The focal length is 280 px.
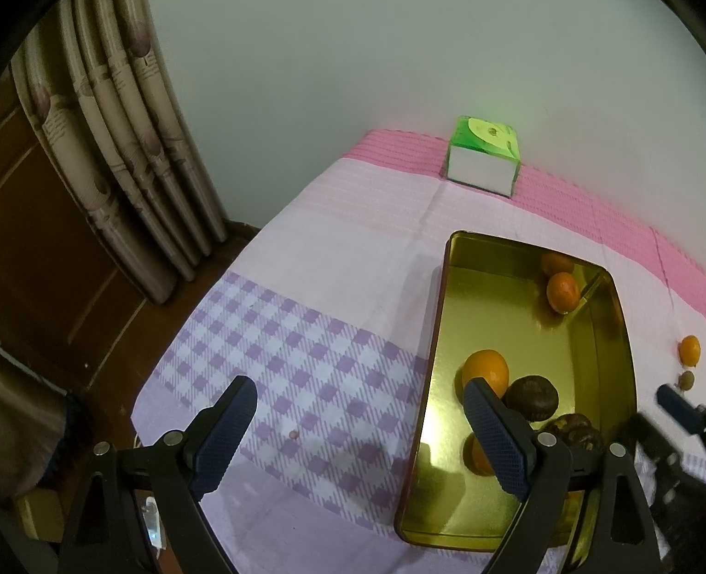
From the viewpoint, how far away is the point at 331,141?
554mm

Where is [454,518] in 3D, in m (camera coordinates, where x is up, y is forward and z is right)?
(-0.158, 0.137, 0.069)

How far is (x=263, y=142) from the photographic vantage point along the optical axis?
63.7 centimetres

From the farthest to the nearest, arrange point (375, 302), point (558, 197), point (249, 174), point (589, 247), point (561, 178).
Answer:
point (249, 174)
point (561, 178)
point (558, 197)
point (589, 247)
point (375, 302)

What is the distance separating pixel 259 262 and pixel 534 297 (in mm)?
283

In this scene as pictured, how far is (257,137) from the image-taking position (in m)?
0.631

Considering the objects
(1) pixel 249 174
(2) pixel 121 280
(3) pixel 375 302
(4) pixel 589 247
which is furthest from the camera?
(2) pixel 121 280

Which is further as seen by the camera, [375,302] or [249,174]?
[249,174]

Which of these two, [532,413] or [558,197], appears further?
[558,197]

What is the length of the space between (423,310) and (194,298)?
0.958 metres

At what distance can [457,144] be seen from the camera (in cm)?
31.1

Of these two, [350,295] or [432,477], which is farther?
[350,295]

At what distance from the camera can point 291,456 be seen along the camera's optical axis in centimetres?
17.6

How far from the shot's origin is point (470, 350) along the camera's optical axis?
21.1 cm

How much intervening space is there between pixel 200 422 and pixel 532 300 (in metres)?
0.273

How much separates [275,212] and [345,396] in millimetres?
770

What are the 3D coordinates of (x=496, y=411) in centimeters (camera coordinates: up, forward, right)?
(-4.2, 8.0, 4.9)

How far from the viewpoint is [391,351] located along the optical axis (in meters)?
0.218

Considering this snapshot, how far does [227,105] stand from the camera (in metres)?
0.576

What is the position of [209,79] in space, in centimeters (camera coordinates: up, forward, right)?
(54.6, 52.0, -37.5)

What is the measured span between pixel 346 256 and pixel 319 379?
127 millimetres

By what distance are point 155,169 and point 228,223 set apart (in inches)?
15.99

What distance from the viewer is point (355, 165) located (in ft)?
1.284
